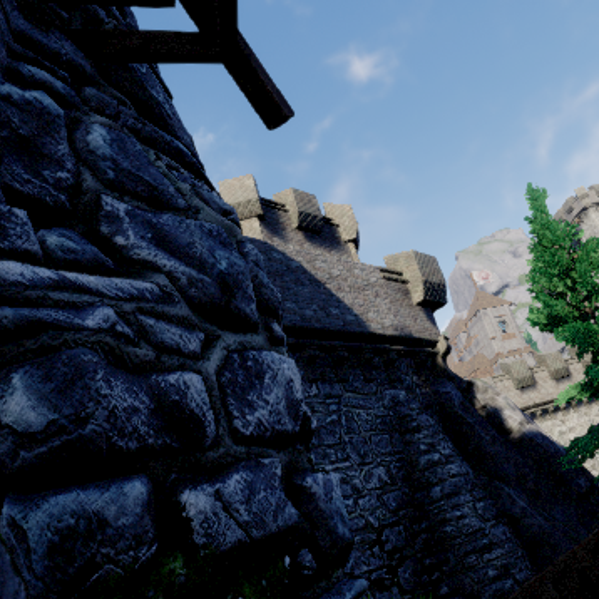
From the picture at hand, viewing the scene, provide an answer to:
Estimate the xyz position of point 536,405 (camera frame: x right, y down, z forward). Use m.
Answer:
(15.97, 7.18, 33.51)

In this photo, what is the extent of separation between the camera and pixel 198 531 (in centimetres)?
169

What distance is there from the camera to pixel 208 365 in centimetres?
206

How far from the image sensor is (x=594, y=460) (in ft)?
106

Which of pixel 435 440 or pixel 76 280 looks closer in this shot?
pixel 76 280

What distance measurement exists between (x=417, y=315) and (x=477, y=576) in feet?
26.3

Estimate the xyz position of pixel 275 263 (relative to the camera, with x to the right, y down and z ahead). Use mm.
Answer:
(-505, -895, 14238)

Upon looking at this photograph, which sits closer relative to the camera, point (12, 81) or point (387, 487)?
point (12, 81)

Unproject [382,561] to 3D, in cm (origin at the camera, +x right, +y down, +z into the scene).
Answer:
(195, 604, 1190)

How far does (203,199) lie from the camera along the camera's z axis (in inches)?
114

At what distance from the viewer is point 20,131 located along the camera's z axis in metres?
2.26

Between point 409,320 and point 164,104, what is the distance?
13.9 metres

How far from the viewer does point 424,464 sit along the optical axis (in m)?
13.7

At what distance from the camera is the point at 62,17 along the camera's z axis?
10.4ft

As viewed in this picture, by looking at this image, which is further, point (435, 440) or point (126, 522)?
point (435, 440)

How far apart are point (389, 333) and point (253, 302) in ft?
43.6

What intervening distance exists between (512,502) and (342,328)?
21.3 ft

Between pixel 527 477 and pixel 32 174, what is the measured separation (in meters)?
15.4

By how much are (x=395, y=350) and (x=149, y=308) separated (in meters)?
14.2

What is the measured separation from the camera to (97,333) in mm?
1619

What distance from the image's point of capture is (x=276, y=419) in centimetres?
225

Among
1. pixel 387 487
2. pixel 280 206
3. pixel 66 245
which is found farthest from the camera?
pixel 280 206

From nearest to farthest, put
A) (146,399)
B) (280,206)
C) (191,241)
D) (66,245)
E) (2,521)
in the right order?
(2,521), (146,399), (66,245), (191,241), (280,206)
